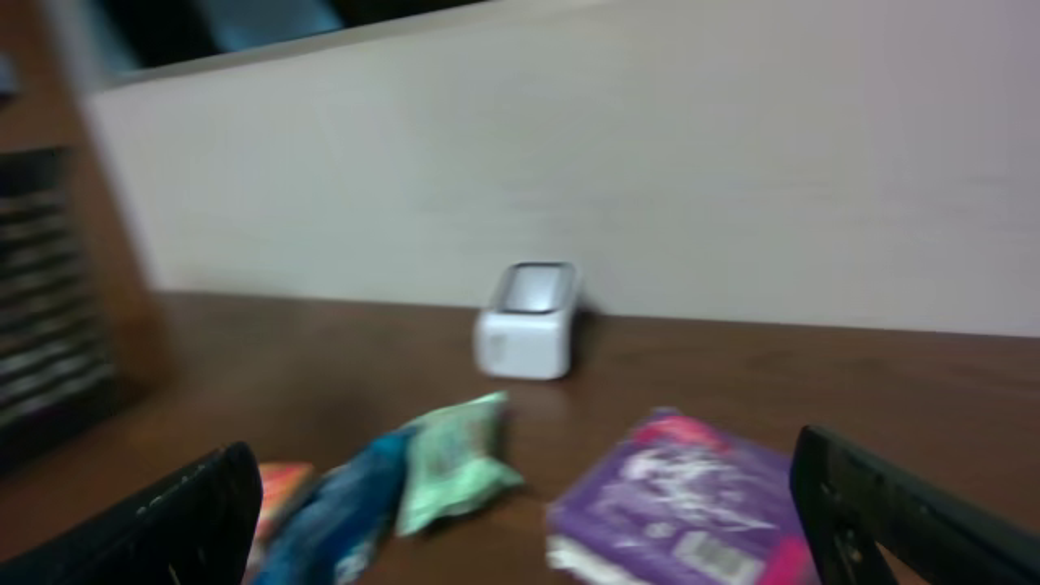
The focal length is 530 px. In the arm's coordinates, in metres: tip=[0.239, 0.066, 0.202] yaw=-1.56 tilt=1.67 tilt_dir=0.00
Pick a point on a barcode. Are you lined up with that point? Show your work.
Barcode: at (706, 553)
Spot straight below the gripper: below the picture
Offset right in the picture ≈ 0.071 m
Offset up in the picture ≈ 0.119 m
Picture right, in the arm's axes = (cos(yaw), sin(yaw)) = (cos(-1.56), sin(-1.56)) = (0.011, -1.000)
Picture up, in the arm's axes = (-sin(yaw), cos(yaw)) = (1.000, 0.011)
Move = offset right × picture right + offset up × picture up = 0.071 × (0.011, -1.000) + 0.119 × (1.000, 0.011) = (0.120, -0.070) m
Goal = tip + move = (0.239, 0.066) + (0.120, -0.070) = (0.359, -0.004) m
Length of the move = √(0.120² + (-0.070)²) = 0.139 m
Lined up (within 0.02 m)? 0.139 ≥ 0.02, so no
